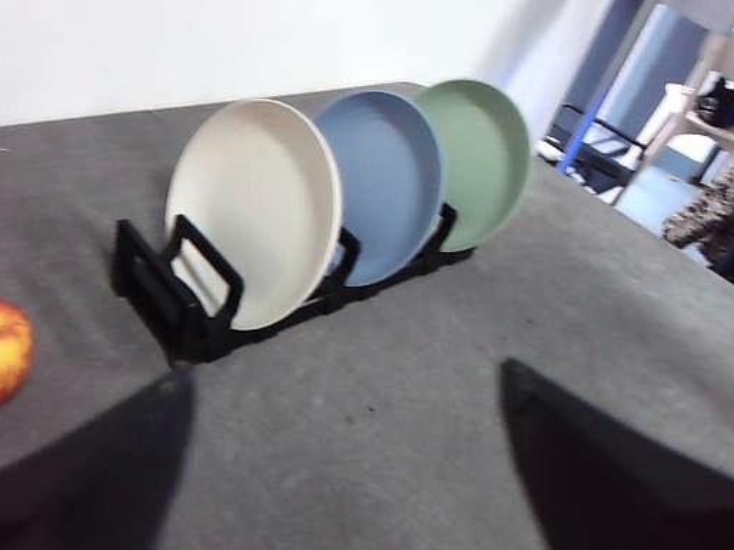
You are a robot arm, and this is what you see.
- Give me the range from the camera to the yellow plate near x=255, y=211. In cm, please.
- approximately 58.7cm
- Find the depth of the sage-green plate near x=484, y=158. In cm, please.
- approximately 74.2cm
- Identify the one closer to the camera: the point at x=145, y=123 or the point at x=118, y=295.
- the point at x=118, y=295
